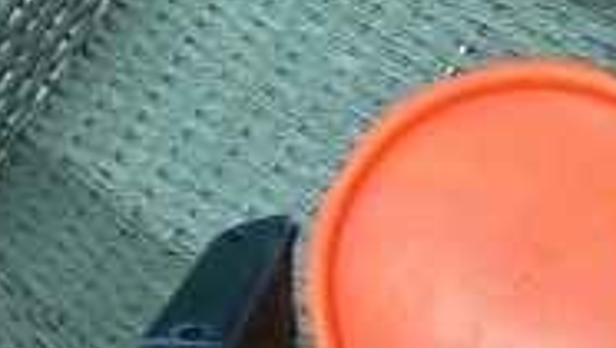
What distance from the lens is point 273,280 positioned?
0.088m

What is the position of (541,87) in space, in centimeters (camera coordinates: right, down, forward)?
(8.5, -3.1, 25.4)

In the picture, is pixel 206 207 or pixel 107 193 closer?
pixel 206 207

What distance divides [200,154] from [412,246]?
0.120 meters

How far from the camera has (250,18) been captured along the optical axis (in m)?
0.348

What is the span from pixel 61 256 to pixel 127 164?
2.07 inches

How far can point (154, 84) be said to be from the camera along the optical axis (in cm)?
35.8

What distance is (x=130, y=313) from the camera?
31.9 cm

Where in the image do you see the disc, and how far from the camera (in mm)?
(528,280), 236 mm

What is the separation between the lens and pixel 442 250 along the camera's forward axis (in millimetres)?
252

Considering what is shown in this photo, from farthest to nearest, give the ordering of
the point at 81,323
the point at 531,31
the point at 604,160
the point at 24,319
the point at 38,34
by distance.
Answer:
the point at 38,34 → the point at 81,323 → the point at 24,319 → the point at 531,31 → the point at 604,160

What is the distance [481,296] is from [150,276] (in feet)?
0.496

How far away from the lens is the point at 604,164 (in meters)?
0.236

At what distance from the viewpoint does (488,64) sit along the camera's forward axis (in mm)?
284

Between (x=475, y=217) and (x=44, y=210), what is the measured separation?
0.214m

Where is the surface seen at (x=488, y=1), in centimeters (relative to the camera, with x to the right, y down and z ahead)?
(7.5, -7.1, 29.4)

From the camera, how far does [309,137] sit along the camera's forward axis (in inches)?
12.25

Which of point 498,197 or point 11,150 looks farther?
point 11,150
